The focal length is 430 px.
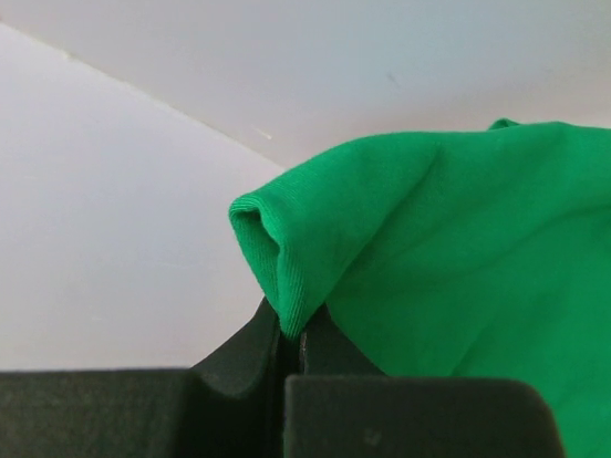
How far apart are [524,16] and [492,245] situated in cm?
14.7

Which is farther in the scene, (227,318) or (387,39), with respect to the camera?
(227,318)

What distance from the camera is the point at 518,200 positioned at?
7.51 inches

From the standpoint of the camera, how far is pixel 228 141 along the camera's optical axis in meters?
0.485

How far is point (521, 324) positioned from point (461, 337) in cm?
4.3

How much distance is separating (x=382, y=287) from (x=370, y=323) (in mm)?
14

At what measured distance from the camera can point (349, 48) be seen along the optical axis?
301 mm

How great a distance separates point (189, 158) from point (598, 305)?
0.374m

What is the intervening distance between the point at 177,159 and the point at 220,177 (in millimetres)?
53

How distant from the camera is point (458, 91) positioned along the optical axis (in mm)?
325

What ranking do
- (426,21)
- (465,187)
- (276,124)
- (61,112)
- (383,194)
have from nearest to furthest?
(383,194) < (465,187) < (426,21) < (61,112) < (276,124)

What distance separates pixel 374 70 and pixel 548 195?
170 mm

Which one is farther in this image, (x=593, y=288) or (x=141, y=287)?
(x=141, y=287)

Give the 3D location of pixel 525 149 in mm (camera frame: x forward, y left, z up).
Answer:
(189, -97, 35)

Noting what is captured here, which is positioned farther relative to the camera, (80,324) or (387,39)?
(80,324)

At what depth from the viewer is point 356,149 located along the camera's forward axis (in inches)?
5.53

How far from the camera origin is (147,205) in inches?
16.39

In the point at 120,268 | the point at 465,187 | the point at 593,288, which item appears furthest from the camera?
the point at 120,268

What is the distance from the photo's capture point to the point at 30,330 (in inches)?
13.52

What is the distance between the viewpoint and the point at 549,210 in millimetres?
200

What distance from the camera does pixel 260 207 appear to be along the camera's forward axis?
0.337 ft

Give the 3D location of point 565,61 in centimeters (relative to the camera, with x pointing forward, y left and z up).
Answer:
(27.1, -16.5, 10.7)

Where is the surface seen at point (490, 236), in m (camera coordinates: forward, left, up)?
(0.184, -0.080, -0.003)
